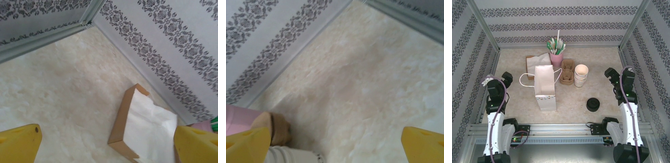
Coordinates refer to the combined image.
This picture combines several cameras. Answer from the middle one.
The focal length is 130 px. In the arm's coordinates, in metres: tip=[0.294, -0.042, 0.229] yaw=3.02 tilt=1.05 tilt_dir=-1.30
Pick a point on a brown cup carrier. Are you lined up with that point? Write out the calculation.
Brown cup carrier: pixel (277, 127)
Where the gripper would land if lowered straight down: (398, 144)
Gap right in the picture ≈ -0.282 m
Gap up in the picture ≈ 0.048 m
Picture right, in the arm's axes = (cos(yaw), sin(yaw)) = (cos(3.02), sin(3.02)) = (-0.993, 0.121)
Picture up, in the arm's axes = (-sin(yaw), cos(yaw)) = (-0.121, -0.993)
Move = gap right × picture right + gap up × picture up = -0.282 × (-0.993, 0.121) + 0.048 × (-0.121, -0.993) = (0.274, -0.082) m
Goal = tip + move = (0.294, -0.042) + (0.274, -0.082) = (0.568, -0.124) m
Length of the move = √(0.274² + (-0.082)²) = 0.286 m
Lined up (within 0.02 m)? 0.286 ≥ 0.02, so no
